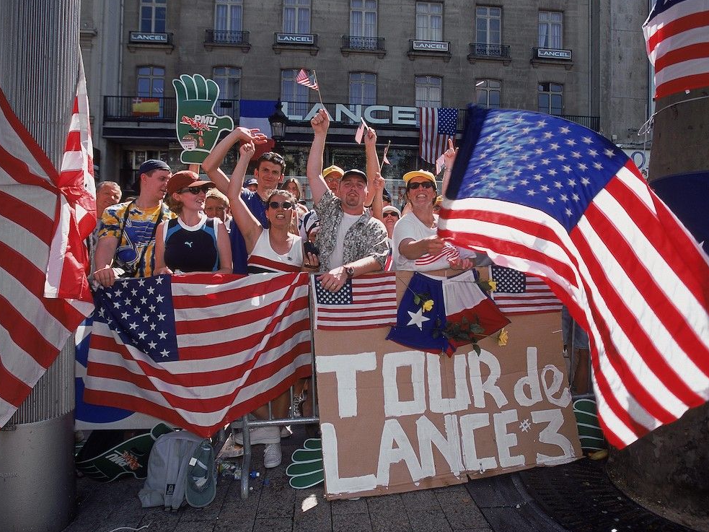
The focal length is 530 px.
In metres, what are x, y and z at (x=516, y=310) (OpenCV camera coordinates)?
(1.34, 0.36, 4.35)

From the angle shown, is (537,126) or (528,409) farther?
(528,409)

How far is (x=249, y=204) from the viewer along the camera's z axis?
17.0 ft

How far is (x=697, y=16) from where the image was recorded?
137 inches

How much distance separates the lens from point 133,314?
4003mm

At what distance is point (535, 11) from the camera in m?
26.8

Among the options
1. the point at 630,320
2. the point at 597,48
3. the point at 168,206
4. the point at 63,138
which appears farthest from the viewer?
the point at 597,48

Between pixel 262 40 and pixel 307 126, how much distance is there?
5.08 metres

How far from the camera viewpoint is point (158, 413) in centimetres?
396

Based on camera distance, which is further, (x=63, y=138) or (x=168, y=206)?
(x=168, y=206)

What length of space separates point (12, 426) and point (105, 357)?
93cm

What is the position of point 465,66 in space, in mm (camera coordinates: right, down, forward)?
(5503, -9884, 26265)

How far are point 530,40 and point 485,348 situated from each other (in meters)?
26.6

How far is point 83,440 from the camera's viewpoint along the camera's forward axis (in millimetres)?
4521

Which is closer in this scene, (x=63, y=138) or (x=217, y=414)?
(x=63, y=138)

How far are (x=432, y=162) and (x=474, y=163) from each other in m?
16.2

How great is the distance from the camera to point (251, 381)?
13.3ft

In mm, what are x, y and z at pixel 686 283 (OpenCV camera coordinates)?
(1636, 86, 2625)

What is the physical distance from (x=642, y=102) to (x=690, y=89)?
86.1 feet

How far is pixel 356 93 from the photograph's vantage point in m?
25.9

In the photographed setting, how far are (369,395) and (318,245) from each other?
1499 millimetres

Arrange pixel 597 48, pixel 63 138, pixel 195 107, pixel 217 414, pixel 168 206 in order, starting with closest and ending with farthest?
1. pixel 63 138
2. pixel 217 414
3. pixel 168 206
4. pixel 195 107
5. pixel 597 48

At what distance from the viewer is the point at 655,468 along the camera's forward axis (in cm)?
357
